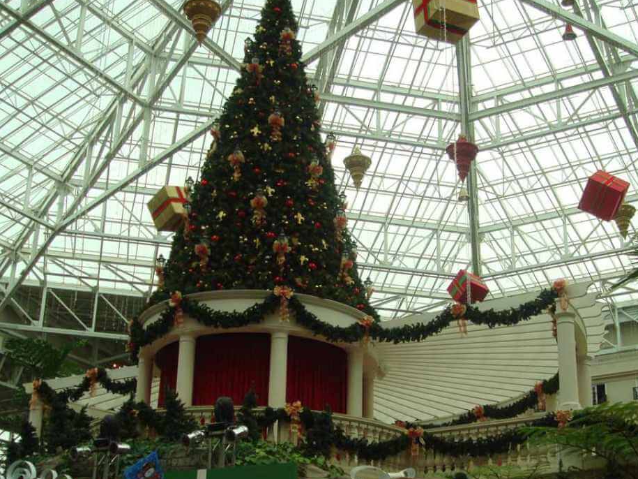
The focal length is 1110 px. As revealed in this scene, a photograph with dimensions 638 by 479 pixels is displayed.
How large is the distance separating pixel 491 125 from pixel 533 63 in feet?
11.1

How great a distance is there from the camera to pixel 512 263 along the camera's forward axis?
44518 mm

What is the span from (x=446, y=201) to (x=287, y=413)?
27170mm

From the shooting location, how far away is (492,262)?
159ft

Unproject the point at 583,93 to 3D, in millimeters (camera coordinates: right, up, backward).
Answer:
(9239, 5094, -38373)

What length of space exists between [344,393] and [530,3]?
41.6 ft

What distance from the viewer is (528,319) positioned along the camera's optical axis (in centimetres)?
2384

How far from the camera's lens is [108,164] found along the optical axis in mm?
35256

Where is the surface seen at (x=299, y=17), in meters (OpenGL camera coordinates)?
(-0.63, 7.12, -35.48)

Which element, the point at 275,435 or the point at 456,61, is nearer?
the point at 275,435

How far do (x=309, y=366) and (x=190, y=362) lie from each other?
236 cm

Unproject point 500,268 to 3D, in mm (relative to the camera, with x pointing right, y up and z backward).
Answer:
(7955, -1270, -48391)

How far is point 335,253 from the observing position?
2241 centimetres

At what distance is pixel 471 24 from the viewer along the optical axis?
22.5 metres

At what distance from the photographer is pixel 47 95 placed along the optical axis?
35390 millimetres

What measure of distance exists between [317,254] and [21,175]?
19306mm

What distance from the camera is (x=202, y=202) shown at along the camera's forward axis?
2276 centimetres

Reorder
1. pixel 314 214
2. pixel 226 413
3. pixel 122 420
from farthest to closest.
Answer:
pixel 314 214 → pixel 122 420 → pixel 226 413

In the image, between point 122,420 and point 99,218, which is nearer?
point 122,420

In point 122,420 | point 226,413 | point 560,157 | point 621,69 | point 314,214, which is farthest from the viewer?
point 560,157

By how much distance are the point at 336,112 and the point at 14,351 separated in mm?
14251

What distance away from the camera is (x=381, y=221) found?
150ft

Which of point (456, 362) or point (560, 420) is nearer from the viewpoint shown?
point (560, 420)
